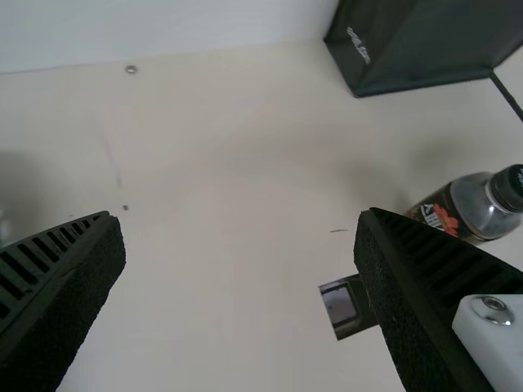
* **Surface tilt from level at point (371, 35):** 89 deg
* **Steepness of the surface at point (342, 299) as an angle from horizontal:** 0 deg
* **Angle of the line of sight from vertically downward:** 25 deg
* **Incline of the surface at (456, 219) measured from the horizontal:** 89 deg
